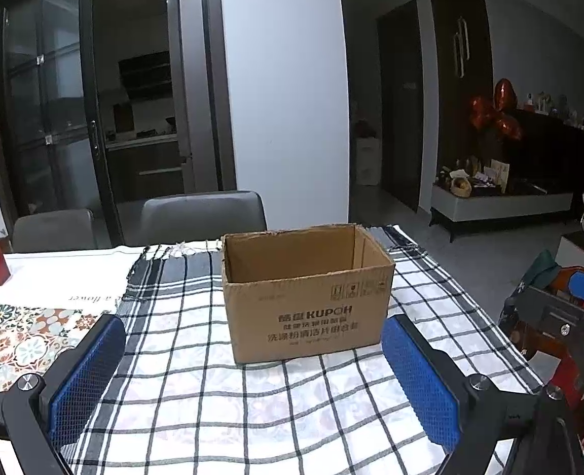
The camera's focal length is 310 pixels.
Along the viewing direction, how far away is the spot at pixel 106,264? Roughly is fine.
around 71 cm
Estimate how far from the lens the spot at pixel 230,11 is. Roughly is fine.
around 117 cm
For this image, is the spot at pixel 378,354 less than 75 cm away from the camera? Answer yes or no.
yes
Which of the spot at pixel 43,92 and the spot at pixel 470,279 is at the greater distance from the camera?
the spot at pixel 470,279
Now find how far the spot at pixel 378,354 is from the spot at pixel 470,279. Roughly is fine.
around 176 cm
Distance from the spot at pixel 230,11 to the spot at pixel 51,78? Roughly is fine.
around 108 cm
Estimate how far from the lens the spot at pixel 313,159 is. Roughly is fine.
around 155 cm
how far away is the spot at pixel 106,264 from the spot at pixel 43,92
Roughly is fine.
around 138 cm
